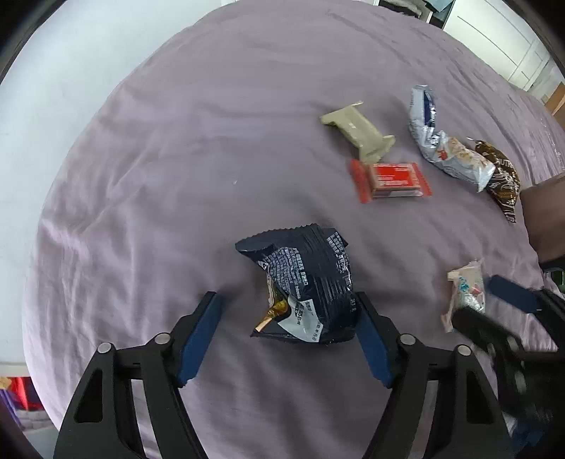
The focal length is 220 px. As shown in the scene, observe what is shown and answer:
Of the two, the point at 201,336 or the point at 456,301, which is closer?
the point at 201,336

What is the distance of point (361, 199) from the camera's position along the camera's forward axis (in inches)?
5.19

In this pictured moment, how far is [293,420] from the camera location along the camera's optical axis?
88 millimetres

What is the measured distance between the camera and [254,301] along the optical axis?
4.32 inches

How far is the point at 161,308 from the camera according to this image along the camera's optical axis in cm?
10.4

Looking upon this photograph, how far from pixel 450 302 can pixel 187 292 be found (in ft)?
0.553

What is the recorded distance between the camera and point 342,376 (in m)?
0.097

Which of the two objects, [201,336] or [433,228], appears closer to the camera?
[201,336]

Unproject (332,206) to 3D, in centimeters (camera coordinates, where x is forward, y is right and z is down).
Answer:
(12.9, 2.9, -1.9)

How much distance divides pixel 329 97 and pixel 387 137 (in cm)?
6.6

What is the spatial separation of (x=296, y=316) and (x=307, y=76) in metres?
0.210

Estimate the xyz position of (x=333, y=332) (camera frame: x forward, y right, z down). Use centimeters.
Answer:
(8.9, 2.2, 4.2)

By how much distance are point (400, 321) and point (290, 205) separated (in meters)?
0.097

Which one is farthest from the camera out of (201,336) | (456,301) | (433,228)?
(433,228)

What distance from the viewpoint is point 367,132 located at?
13.8 centimetres

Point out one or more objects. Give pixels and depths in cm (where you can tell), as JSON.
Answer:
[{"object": "crumpled dark blue packet", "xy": [307, 282], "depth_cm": 8.9}, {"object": "brown packet", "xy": [501, 177]}, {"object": "red packet", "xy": [390, 178], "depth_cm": 13.2}, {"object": "beige packet", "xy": [357, 129], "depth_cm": 13.9}, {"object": "white wall", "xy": [53, 88]}, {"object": "silver-blue packet", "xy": [445, 141], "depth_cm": 13.4}]

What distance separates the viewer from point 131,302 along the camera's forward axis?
10.3 cm

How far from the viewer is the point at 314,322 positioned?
88 millimetres
